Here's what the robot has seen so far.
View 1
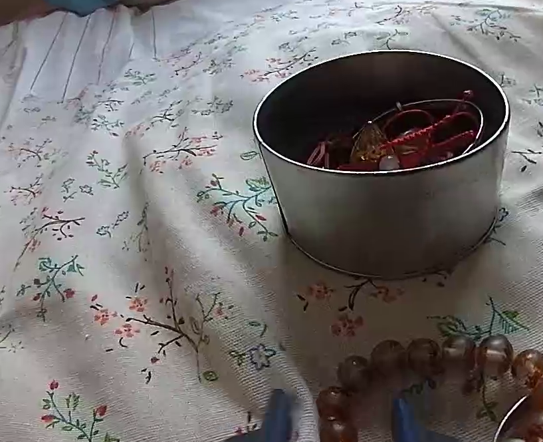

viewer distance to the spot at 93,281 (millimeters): 203
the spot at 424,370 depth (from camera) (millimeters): 115
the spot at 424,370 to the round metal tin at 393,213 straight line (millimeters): 51
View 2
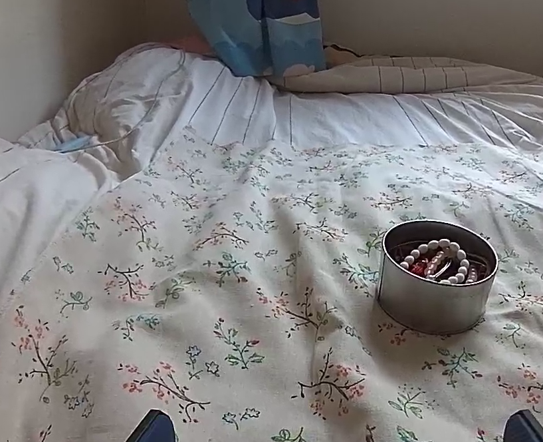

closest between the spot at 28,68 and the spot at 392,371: spot at 392,371
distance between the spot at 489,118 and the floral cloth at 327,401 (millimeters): 749
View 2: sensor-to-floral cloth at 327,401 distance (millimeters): 241
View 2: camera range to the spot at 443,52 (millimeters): 1063
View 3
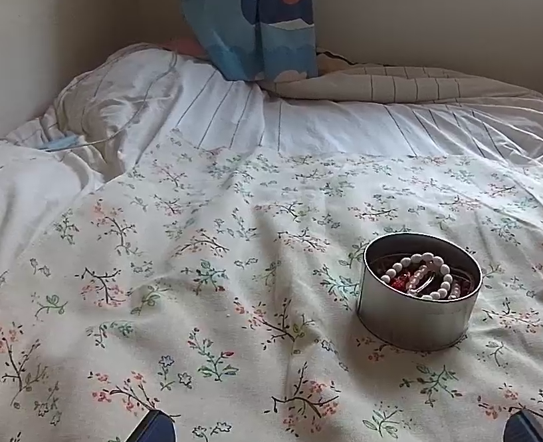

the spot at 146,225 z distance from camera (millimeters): 462
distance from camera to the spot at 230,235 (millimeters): 434
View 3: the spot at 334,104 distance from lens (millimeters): 934
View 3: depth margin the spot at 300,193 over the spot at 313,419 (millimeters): 324
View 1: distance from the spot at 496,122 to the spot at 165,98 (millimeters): 300
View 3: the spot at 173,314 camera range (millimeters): 309
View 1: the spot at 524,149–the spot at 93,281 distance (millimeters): 229
